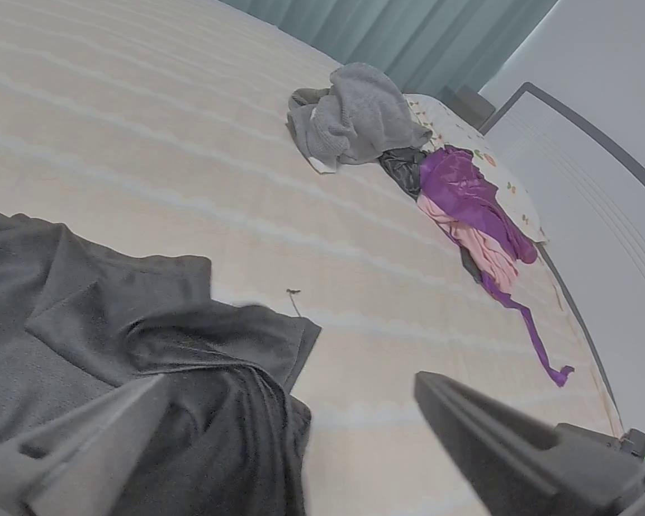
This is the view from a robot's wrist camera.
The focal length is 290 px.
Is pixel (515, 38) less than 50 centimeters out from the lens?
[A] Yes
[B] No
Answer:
B
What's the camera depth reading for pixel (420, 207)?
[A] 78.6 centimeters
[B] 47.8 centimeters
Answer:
B
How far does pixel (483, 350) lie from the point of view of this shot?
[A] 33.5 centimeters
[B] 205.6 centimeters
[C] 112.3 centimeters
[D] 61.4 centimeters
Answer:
A
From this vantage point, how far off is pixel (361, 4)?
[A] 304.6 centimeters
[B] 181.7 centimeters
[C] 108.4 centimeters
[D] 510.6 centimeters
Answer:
C
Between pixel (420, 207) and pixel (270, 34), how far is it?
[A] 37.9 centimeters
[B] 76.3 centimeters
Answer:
B
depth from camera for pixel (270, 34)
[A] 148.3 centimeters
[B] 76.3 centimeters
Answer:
B
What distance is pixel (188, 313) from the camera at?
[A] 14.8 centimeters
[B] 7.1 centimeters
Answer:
A
